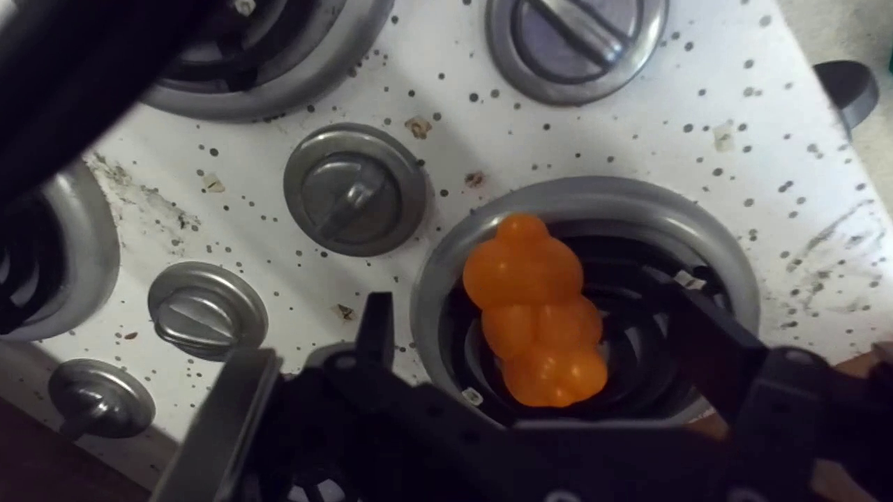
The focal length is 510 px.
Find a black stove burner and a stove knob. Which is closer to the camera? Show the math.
Black stove burner: at (32, 249), depth ≈ 21.1 cm
Stove knob: at (572, 46), depth ≈ 16.0 cm
Compare the depths: 16.0 < 21.1
Closer: stove knob
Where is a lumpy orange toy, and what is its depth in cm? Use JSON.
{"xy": [522, 274], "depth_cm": 15.8}
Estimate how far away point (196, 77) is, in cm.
17.4
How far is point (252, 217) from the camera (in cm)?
20.7
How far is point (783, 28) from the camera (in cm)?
15.4
